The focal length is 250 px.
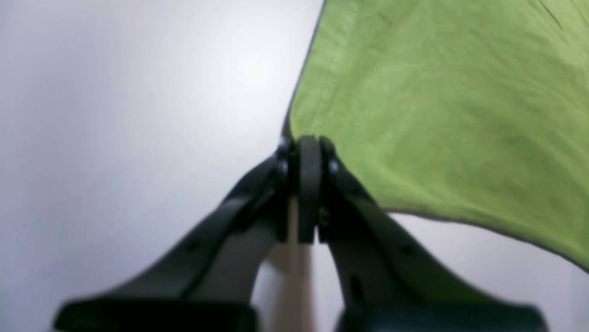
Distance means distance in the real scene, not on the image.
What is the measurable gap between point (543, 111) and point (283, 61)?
0.222m

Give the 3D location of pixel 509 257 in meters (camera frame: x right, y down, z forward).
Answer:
(0.153, 0.065, 0.180)

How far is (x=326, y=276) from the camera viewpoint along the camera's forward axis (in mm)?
137

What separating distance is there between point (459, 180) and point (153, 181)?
0.192 meters

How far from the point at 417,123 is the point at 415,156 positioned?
0.075 ft

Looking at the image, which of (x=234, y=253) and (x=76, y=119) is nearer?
(x=234, y=253)

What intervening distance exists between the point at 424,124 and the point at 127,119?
176 millimetres

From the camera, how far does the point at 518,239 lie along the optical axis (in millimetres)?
186

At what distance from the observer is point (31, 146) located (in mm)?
103

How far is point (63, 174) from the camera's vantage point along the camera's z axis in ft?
0.349

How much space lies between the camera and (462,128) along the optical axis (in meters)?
0.181

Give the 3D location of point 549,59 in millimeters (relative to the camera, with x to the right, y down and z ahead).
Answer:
(216, -94, 212)

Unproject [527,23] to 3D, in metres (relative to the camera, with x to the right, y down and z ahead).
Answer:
(0.190, -0.121, 0.205)

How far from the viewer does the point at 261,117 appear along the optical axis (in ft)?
0.440

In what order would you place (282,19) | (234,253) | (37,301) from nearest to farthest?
(234,253), (37,301), (282,19)

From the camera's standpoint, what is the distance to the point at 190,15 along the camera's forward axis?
0.128 m

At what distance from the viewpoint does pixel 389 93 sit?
167 mm

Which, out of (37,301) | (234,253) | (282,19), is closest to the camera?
(234,253)

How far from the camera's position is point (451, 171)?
0.577 ft

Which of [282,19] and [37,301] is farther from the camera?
[282,19]

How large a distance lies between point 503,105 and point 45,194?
287 mm

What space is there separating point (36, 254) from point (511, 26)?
33.4cm

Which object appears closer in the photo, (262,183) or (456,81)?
(262,183)
